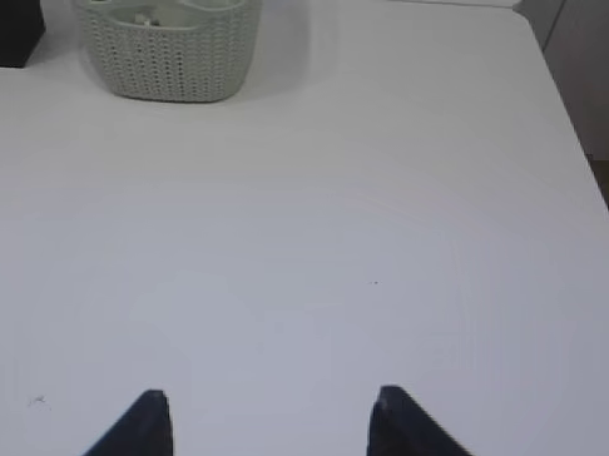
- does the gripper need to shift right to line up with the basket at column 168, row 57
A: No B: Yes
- A
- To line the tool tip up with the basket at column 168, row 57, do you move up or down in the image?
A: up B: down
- A
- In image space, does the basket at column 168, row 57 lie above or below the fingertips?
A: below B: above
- B
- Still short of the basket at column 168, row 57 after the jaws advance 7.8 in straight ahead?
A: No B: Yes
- B
